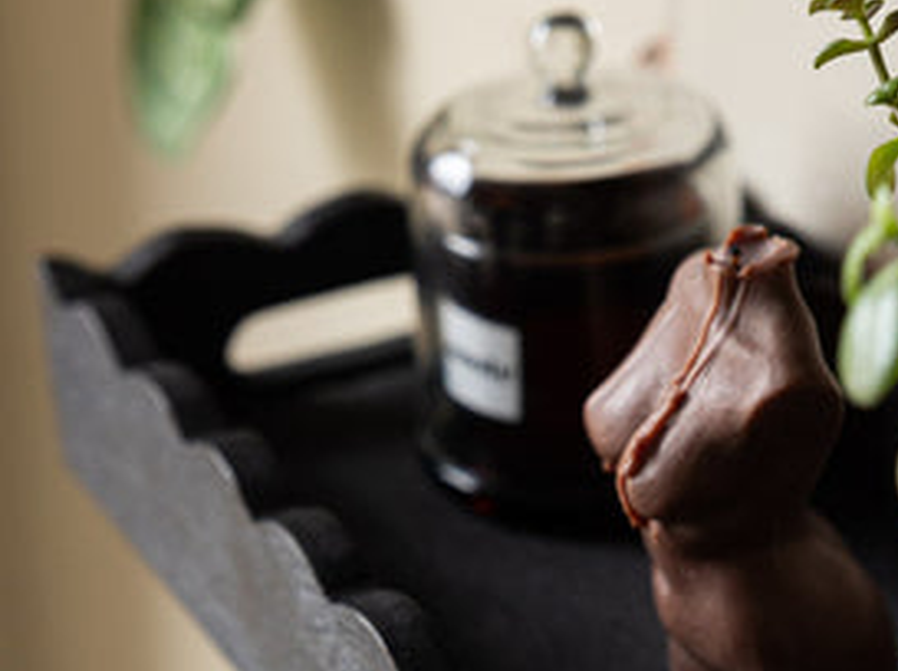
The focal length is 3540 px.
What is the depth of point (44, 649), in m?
1.507
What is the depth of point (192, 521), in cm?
90.1
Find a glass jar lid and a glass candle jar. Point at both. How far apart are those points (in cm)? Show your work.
Glass jar lid: at (567, 120), depth ≈ 91.2 cm
Glass candle jar: at (550, 258), depth ≈ 89.1 cm
Difference in the image plane ≈ 3.8 cm
Depth difference = 91.2 - 89.1 = 2.1 cm
Straight-line distance = sqrt(difference in the image plane^2 + depth difference^2) = sqrt(3.8^2 + 2.1^2) = 4.3 cm
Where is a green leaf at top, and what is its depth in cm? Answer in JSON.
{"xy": [172, 64], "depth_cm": 117.0}
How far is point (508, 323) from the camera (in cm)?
89.5
